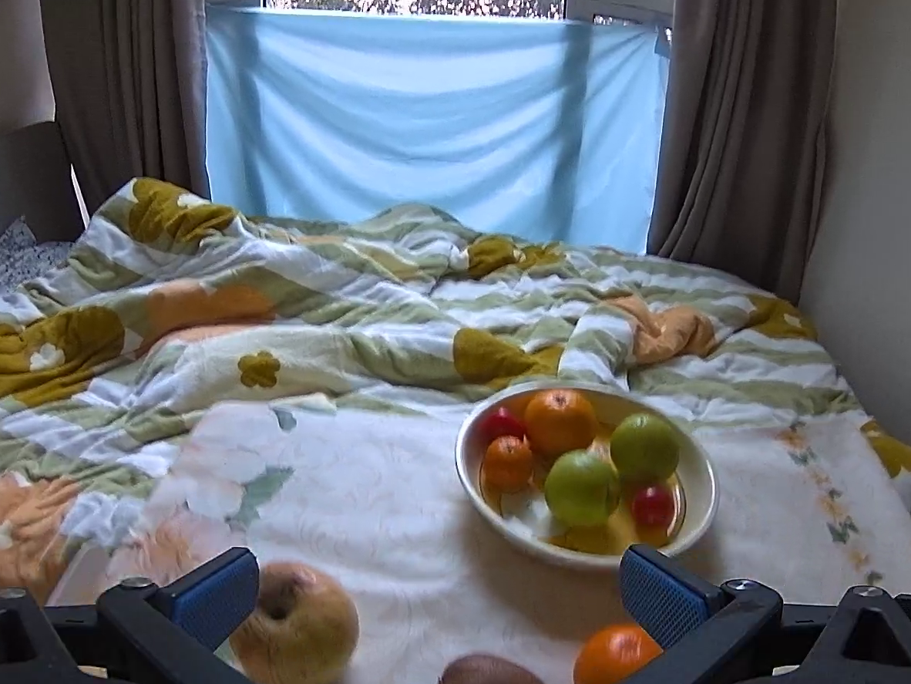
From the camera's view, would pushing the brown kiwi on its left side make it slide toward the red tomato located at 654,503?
yes
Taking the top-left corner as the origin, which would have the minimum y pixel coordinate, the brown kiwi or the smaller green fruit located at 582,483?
the smaller green fruit
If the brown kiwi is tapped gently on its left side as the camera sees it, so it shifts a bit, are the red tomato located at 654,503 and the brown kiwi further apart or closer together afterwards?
closer together
